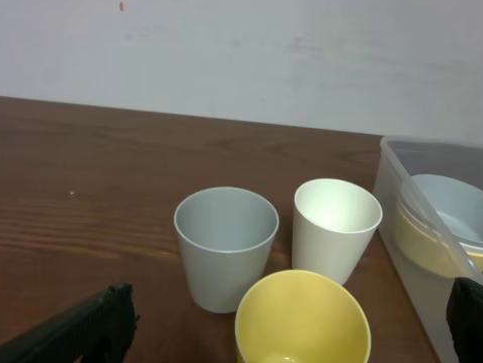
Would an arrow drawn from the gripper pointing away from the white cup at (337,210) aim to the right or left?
Left
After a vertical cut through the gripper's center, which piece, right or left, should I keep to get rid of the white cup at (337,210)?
Left
